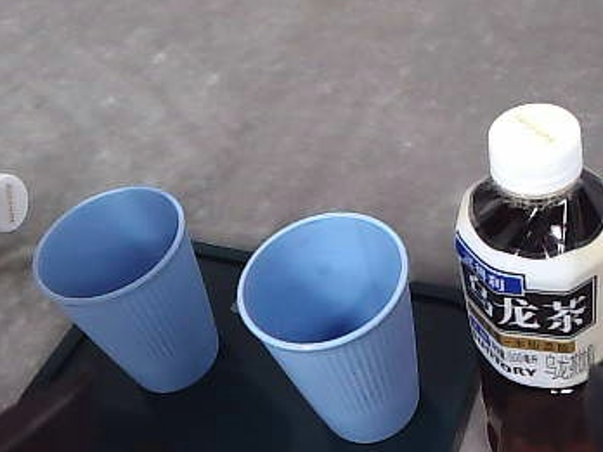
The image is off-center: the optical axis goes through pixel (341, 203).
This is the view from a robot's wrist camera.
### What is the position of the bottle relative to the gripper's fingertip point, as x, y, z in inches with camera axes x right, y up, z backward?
(2.6, 0.9, -5.6)

